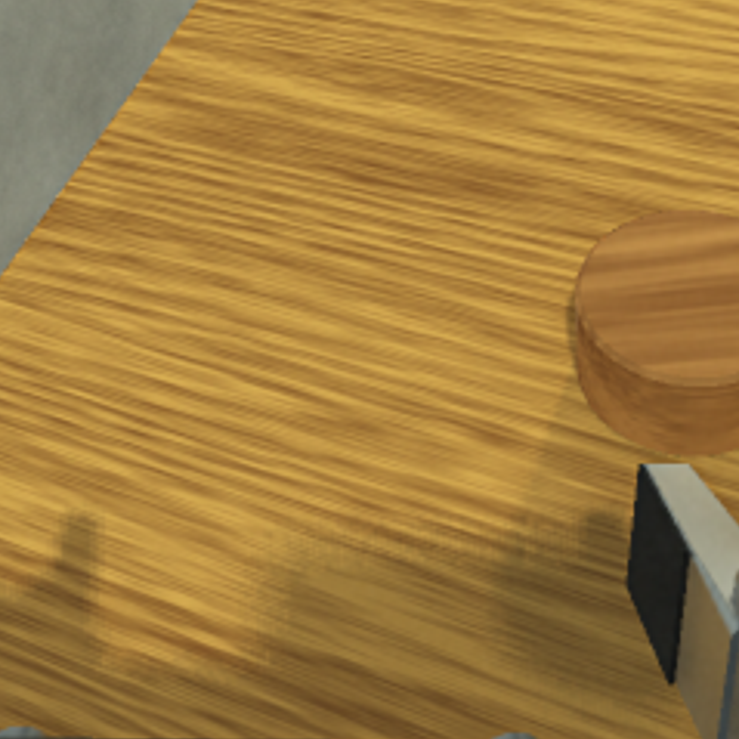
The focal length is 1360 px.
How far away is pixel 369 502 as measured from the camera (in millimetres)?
247

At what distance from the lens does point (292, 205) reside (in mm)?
292

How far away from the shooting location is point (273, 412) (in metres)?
0.261

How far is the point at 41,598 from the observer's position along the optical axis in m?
0.244

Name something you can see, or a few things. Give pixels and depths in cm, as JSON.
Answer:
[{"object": "cylinder", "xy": [691, 332], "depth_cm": 23.2}]
